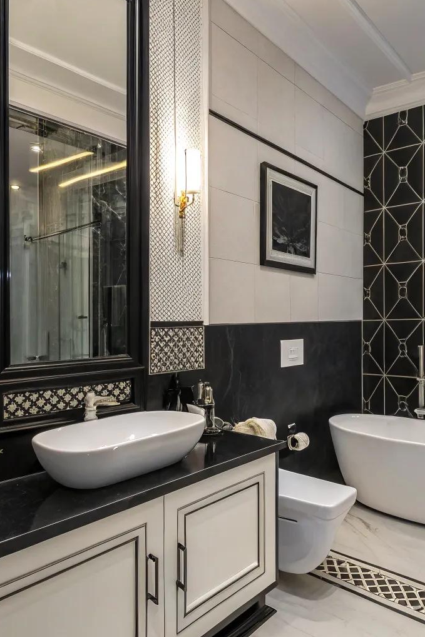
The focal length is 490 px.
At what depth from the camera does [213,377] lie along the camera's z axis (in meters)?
2.34

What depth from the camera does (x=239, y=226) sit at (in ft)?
8.27

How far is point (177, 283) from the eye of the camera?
2.14m

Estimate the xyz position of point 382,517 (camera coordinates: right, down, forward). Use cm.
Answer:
(103, 121, 301)

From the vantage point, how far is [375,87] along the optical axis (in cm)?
354

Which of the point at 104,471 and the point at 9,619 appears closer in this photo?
the point at 9,619

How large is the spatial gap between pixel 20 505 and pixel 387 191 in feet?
10.9

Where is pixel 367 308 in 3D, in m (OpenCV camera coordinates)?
(1.21, -0.08, 3.78)

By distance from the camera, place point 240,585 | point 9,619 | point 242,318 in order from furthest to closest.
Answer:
1. point 242,318
2. point 240,585
3. point 9,619

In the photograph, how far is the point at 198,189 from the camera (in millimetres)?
2129

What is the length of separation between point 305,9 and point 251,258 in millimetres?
1422

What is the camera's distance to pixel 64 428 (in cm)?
157

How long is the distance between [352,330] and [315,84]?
1.75m

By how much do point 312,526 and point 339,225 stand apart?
2.13 meters

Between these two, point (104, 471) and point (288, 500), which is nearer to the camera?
point (104, 471)

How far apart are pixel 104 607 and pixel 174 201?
150 centimetres

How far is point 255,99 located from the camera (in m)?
2.62

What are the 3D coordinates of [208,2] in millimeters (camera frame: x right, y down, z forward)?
(-21, -1525, 2289)

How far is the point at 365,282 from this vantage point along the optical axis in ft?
12.5

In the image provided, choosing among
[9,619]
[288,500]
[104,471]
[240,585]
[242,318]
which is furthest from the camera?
[242,318]

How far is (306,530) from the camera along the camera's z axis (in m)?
2.13

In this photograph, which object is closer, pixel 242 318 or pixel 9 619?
pixel 9 619

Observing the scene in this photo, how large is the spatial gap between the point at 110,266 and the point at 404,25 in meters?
2.35
